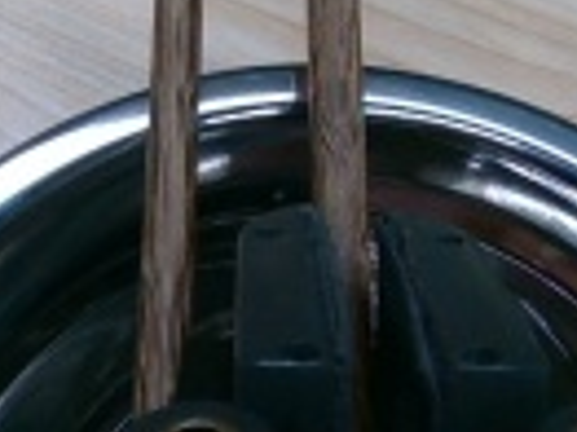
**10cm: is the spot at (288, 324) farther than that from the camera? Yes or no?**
No.

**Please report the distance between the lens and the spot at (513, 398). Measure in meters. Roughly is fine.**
0.08m.

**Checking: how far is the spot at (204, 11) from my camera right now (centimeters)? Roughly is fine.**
20cm.

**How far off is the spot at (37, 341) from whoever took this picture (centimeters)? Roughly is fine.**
13cm.

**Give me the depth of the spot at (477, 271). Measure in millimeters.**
94mm.

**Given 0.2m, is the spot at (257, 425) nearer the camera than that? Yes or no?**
Yes.

